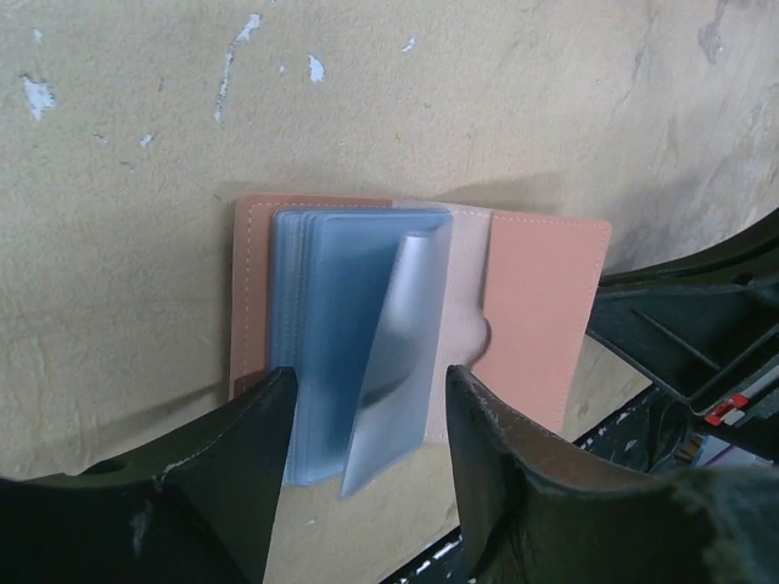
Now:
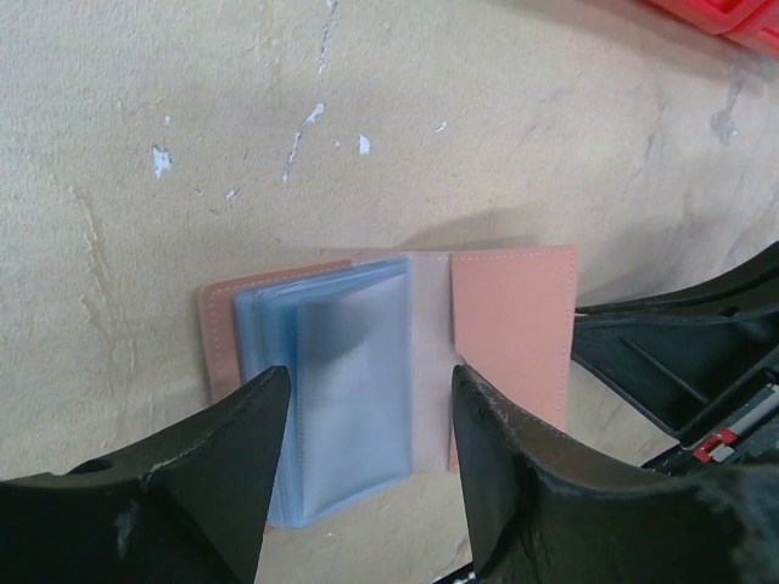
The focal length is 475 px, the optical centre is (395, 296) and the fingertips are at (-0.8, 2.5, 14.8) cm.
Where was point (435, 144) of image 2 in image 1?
[402, 66]
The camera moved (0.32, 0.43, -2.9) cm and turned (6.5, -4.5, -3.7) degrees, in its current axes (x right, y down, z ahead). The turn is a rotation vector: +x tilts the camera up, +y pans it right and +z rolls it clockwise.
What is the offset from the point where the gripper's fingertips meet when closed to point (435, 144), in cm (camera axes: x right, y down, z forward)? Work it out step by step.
Same point in image 1: (402, 66)
Lens distortion: small
Without the rotation = (402, 66) rotated by (-6.5, 4.5, 3.7) degrees = (451, 130)
Disparity in x = 451 - 435 = 16 px
Pixels from centre = 451 - 395 = 56 px
Depth = (focal length * move right - pixels from centre * move ahead) / disparity = (475 * 0.32 - 56 * (-2.9)) / 16 = (152 - (-162.4)) / 16 = 314.4 / 16 = 19.6 cm
Right of the camera = (x - centre x) * depth / focal length = (435 - 395) * 19.6 / 475 = 1.7 cm
Down from the camera = (y - centre y) * depth / focal length = (144 - 296) * 19.6 / 475 = -6.3 cm
From the fingertips = (right, down, depth) - fingertips = (1.7, -6.3, 19.6) - (-0.8, 2.5, 14.8) = (2.5, -8.8, 4.8) cm
Is that point where the fingertips would close? no
